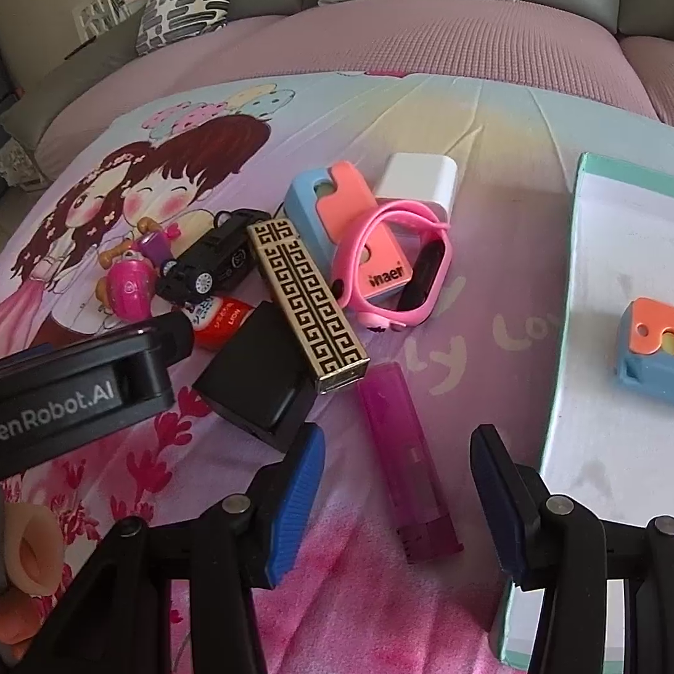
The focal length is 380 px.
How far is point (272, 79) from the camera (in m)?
0.352
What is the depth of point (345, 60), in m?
0.365
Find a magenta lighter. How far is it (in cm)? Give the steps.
Position in the image: (409, 465)
Endpoints: (381, 471), (430, 454)
Size in the image = sqrt((430 - 381)**2 + (471 - 454)**2) = 52 px
True size ~ 1.9 cm
Depth = focal length * true size / size in the image = 380 * 1.9 / 52 = 13.9 cm
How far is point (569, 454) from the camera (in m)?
0.131
